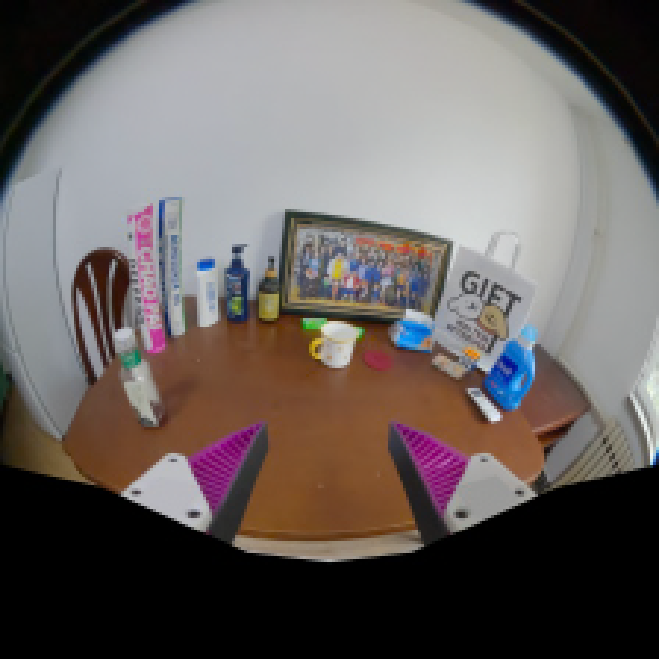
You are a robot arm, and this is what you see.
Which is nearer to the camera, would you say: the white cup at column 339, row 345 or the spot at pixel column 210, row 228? the white cup at column 339, row 345
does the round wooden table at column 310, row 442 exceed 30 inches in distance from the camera no
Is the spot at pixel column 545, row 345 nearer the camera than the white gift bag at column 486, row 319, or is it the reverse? the white gift bag at column 486, row 319
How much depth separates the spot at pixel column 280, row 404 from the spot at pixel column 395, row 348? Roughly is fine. 10 inches
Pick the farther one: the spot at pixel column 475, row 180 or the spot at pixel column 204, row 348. the spot at pixel column 475, row 180
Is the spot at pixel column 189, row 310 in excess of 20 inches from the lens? yes
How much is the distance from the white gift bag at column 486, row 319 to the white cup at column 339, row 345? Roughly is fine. 19 inches
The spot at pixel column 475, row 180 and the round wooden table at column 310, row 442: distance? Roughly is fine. 42 inches
